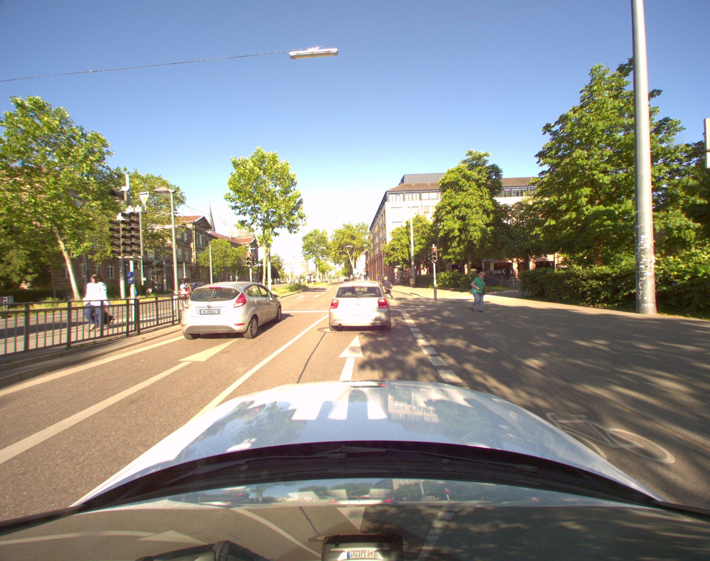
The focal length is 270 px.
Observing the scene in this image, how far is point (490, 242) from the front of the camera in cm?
2197

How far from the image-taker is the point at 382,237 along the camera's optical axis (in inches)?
2627

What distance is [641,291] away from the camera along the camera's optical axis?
834 cm

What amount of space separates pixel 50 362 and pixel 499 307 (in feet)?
43.9

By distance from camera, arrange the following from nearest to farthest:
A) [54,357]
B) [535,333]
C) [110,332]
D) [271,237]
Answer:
[54,357]
[535,333]
[110,332]
[271,237]

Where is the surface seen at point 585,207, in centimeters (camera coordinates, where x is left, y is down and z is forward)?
(-920, -289, 1085)

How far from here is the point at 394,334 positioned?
7.02m

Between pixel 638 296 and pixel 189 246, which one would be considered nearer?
pixel 638 296

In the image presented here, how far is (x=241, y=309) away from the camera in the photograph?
21.1ft

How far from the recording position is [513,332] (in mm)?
6779

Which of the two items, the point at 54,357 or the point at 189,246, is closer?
the point at 54,357

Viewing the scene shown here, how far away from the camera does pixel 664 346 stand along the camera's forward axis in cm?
496

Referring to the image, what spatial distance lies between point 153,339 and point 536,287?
1585 cm

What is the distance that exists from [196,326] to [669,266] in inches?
541

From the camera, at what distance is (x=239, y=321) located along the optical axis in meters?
6.32

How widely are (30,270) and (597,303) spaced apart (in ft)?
168

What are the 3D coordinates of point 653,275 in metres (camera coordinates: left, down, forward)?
(-9.52, -0.10, 8.61)

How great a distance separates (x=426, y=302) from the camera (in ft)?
51.5

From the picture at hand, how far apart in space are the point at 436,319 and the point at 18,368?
31.4ft

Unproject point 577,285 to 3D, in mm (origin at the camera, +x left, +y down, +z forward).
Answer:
(-9315, 276, 11362)

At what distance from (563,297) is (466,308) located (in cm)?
450

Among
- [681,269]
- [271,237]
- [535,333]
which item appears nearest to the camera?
[535,333]

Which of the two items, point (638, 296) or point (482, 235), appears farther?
point (482, 235)
